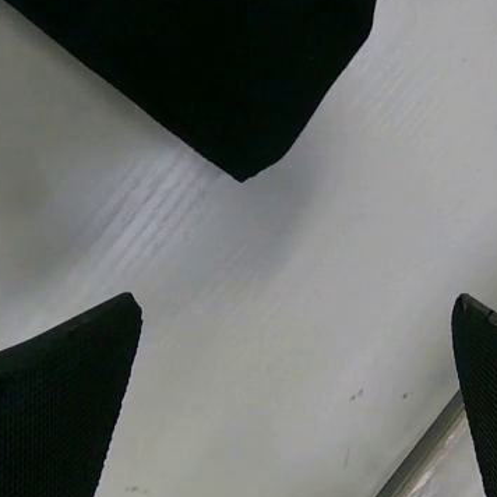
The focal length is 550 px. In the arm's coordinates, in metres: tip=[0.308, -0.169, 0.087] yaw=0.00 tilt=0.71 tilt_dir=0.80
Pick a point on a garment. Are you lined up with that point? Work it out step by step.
Garment: at (222, 11)
Spot straight below the gripper: (199, 221)
Gap right in the picture ≈ 0.010 m
Gap up in the picture ≈ 0.073 m
Picture right, in the arm's axes = (cos(yaw), sin(yaw)) = (cos(0.00), sin(0.00)) = (1.000, 0.000)
Picture up, in the arm's axes = (-sin(yaw), cos(yaw)) = (0.000, 1.000)
Move = gap right · picture right + gap up · picture up = 0.010 · (1.000, 0.000) + 0.073 · (0.000, 1.000) = (0.010, 0.073) m
Target = tip + move = (0.308, -0.169) + (0.010, 0.073) = (0.318, -0.096) m
Length of the move = √(0.010² + 0.073²) = 0.074 m
Lined up (within 0.02 m)? 0.074 ≥ 0.02, so no
